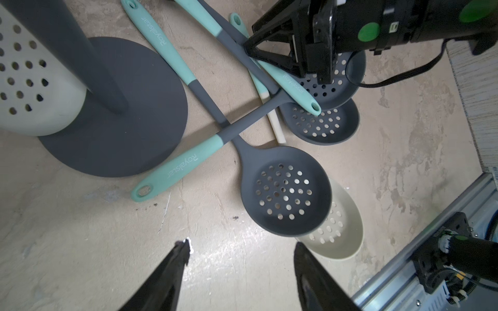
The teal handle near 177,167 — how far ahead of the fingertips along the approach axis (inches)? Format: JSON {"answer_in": 3.5}
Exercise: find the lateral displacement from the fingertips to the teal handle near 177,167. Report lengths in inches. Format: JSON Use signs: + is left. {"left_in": 2.6}
